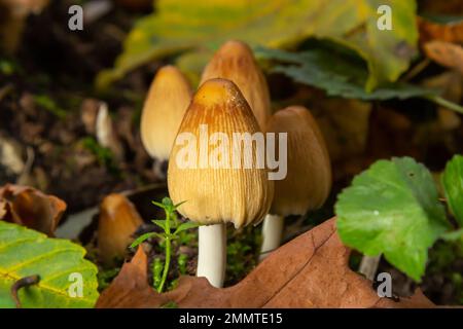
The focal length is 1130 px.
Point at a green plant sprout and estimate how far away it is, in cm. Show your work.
Pixel: (166, 238)
Endpoints: (155, 289), (171, 199)
Span in pixels = sqrt((171 - 155)**2 + (289 - 199)**2) = 91 px
Actual span ~ 2.5 cm
Depth = focal length * actual span / span in pixels = 1130 * 2.5 / 91 = 31.0 cm
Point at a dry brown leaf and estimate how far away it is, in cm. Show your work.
Pixel: (266, 284)
Endpoints: (100, 296), (427, 299)
Span in pixels = sqrt((427 - 100)**2 + (299 - 296)**2) = 327 px
Actual span ~ 8.8 cm
Depth = focal length * actual span / span in pixels = 1130 * 8.8 / 327 = 30.4 cm
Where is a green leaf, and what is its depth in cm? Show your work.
Pixel: (336, 73)
Endpoints: (256, 52), (435, 94)
Span in pixels = sqrt((435 - 256)**2 + (94 - 52)**2) = 184 px
Actual span ~ 6.6 cm
Depth = focal length * actual span / span in pixels = 1130 * 6.6 / 184 = 40.5 cm
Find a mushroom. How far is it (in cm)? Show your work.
Pixel: (217, 172)
Endpoints: (217, 79), (217, 285)
Span in pixels = 285 - 79 = 206 px
Actual span ~ 5.5 cm
Depth = focal length * actual span / span in pixels = 1130 * 5.5 / 206 = 30.2 cm
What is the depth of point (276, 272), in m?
0.31
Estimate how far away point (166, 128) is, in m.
0.38
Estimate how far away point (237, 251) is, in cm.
36.2
